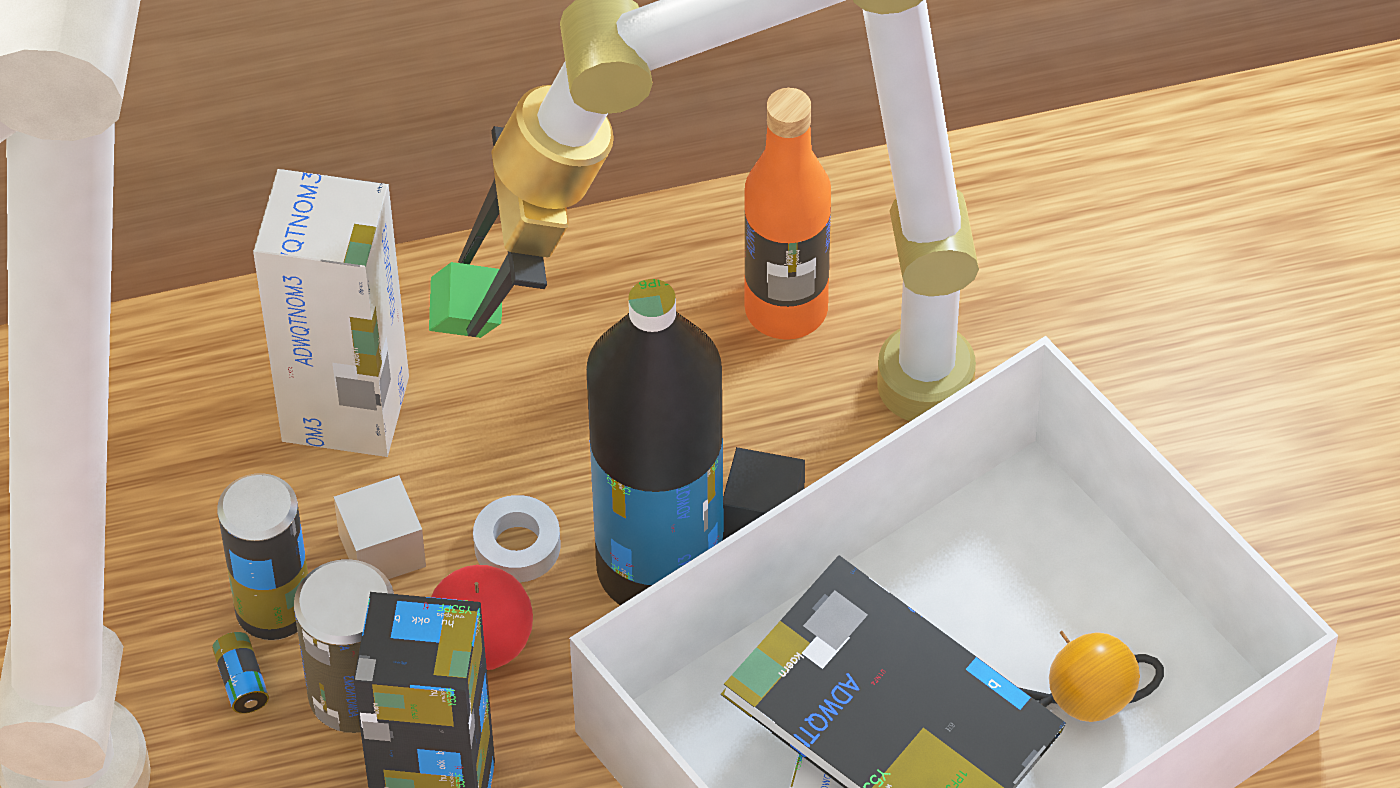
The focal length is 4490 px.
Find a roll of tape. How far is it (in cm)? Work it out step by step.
Pixel: (517, 516)
Edges: (474, 538), (559, 538)
Apparent size = 559 - 474 = 85 px
Actual size ≈ 5.8 cm
Depth = focal length * actual size / apparent size = 4490 * 5.8 / 85 = 306.4 cm
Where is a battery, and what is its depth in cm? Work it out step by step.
Pixel: (240, 672)
Edges: (227, 634), (253, 711)
Apparent size = sqrt((253 - 227)^2 + (711 - 634)^2) = 81 px
Actual size ≈ 5.6 cm
Depth = focal length * actual size / apparent size = 4490 * 5.6 / 81 = 310.4 cm
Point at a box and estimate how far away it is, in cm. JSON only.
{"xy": [332, 311], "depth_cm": 301.6}
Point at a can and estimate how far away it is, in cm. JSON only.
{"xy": [334, 635], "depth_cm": 292.6}
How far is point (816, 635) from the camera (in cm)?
295.7
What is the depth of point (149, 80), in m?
3.164
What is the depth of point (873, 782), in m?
2.908
